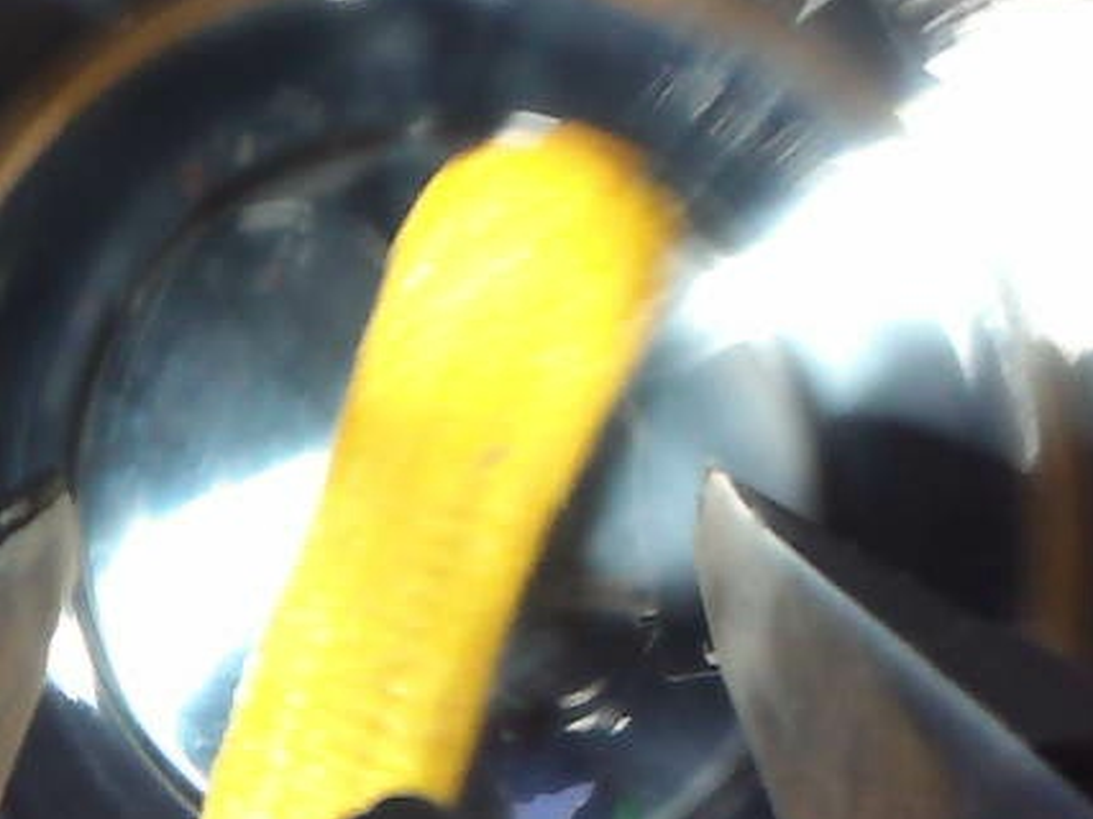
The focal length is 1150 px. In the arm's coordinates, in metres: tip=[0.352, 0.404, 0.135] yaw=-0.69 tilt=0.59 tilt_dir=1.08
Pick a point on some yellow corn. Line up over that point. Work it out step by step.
Yellow corn: at (456, 436)
Going straight down, the gripper lands at: (405, 500)
Error right in the picture ≈ 0.007 m
Error up in the picture ≈ 0.009 m
Picture right, in the arm's axes = (cos(yaw), sin(yaw)) = (cos(-0.69), sin(-0.69)) = (0.771, -0.637)
Picture up, in the arm's axes = (-sin(yaw), cos(yaw)) = (0.637, 0.771)
Move = error right × picture right + error up × picture up = 0.007 × (0.771, -0.637) + 0.009 × (0.637, 0.771) = (0.011, 0.002) m
New position = tip + move = (0.352, 0.404) + (0.011, 0.002) = (0.363, 0.406) m
Distance to move = √(0.011² + 0.002²) = 0.011 m
Lined up before the move (within 0.02 m)? 0.011 < 0.02, so yes
